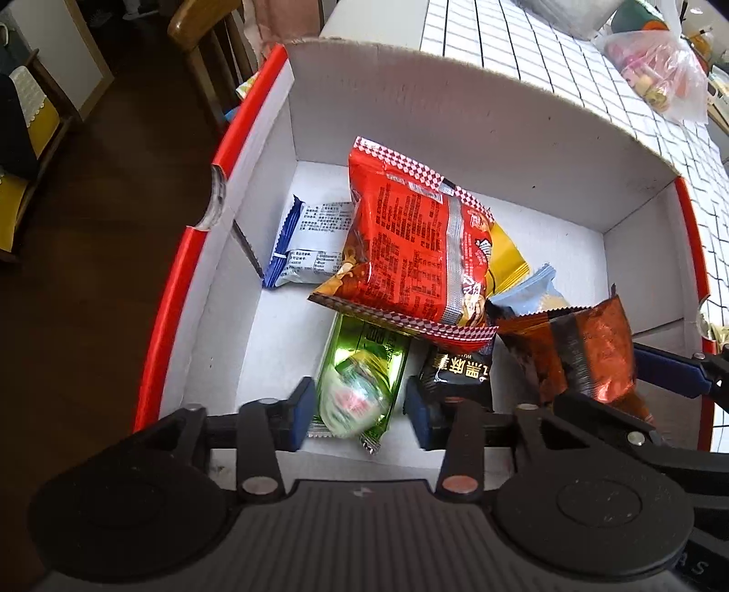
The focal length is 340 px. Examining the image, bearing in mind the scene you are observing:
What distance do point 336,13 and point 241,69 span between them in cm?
26.1

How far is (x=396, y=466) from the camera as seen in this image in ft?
0.623

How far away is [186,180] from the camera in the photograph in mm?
1042

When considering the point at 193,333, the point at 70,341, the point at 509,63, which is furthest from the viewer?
the point at 70,341

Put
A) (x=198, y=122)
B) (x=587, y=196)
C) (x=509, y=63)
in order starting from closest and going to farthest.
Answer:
(x=587, y=196) → (x=509, y=63) → (x=198, y=122)

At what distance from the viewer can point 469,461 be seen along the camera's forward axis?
0.066 m

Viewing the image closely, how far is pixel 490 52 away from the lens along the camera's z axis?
309 millimetres

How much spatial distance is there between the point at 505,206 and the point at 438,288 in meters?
0.140

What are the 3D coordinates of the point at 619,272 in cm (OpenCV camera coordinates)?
(21.2, -2.5, 22.0)

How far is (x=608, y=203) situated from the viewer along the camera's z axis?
20.7 cm

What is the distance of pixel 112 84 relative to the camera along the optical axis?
47.41 inches

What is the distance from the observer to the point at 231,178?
12.4cm

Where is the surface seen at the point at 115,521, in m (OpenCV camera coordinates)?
(-0.044, 0.039, 0.039)

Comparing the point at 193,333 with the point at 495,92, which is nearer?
the point at 193,333

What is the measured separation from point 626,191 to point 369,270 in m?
0.212

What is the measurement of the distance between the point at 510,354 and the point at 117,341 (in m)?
1.095

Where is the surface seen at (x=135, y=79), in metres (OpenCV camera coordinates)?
(-1.194, -1.186, 1.212)

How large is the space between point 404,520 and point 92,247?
135.5cm

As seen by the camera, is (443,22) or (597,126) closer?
(597,126)

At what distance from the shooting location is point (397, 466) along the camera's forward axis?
0.623 feet

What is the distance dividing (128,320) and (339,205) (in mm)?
1007

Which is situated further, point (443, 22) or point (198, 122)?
point (198, 122)

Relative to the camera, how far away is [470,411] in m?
0.095
